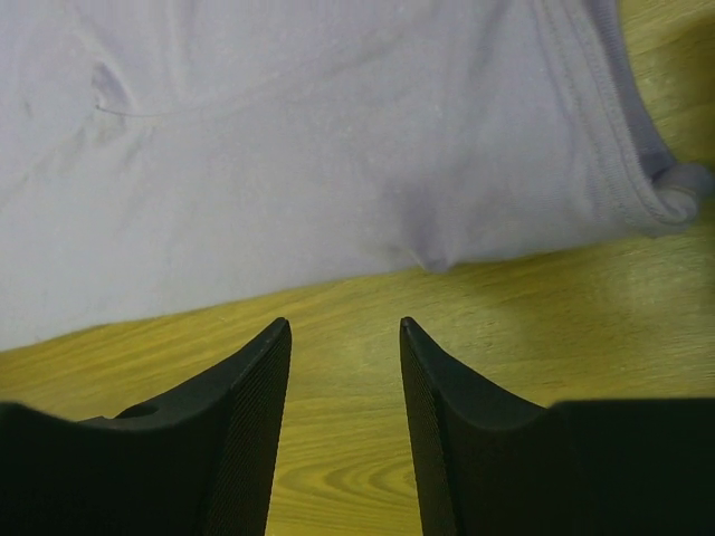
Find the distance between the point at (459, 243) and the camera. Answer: The camera is 183 mm from the point at (459, 243).
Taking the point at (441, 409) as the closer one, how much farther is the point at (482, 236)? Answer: Estimated 101 mm.
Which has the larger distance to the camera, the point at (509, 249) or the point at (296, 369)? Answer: The point at (296, 369) is the farther one.
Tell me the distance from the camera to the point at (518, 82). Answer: It's about 160 mm away.
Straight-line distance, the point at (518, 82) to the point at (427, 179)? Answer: My estimate is 49 mm.
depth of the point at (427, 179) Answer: Its depth is about 182 mm.
